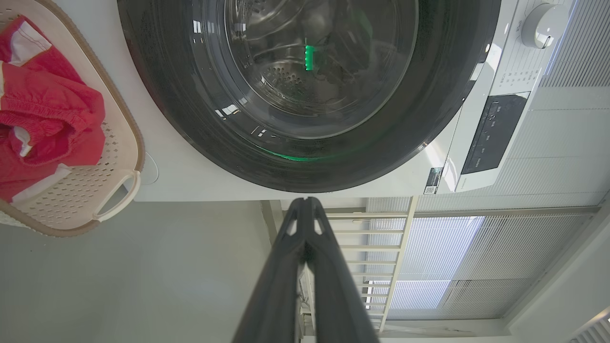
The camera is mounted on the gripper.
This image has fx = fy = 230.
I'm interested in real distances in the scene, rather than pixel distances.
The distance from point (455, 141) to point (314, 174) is 28.2cm.
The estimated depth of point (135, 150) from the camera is 43.9cm.
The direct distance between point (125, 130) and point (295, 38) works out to 36.5cm.
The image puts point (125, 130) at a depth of 43.4cm.
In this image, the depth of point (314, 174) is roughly 43.2cm.
